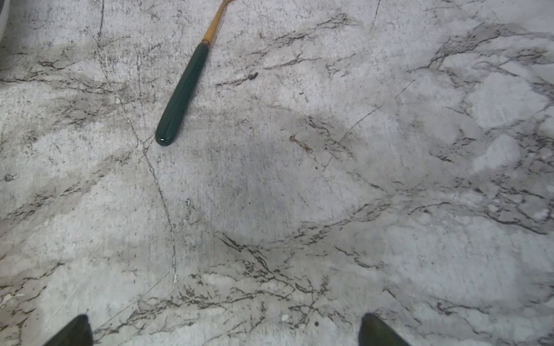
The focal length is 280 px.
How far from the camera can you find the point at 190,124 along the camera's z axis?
205mm

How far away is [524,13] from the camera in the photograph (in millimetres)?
279

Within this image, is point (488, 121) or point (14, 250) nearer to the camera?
point (14, 250)

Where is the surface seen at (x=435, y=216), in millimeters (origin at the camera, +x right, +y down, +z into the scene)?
(105, 28, 213)

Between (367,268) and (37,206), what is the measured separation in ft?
0.762

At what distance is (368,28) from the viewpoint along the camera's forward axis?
9.98 inches

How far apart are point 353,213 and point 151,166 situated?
0.484 feet

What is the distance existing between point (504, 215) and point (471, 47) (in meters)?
0.130

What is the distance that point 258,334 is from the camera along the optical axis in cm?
17.2

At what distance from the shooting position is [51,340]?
6.8 cm

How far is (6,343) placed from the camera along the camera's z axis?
0.473 feet

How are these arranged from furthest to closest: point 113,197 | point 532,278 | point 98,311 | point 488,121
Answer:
point 488,121, point 532,278, point 113,197, point 98,311

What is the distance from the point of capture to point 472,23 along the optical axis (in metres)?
0.269

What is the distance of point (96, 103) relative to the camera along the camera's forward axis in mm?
197

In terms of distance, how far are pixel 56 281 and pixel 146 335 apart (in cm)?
6.9

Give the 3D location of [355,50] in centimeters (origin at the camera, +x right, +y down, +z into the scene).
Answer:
(6.1, -9.4, 24.5)

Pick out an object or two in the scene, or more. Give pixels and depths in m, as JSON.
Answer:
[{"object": "green-handled fork", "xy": [183, 94], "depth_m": 0.200}]

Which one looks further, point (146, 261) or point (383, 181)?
point (383, 181)
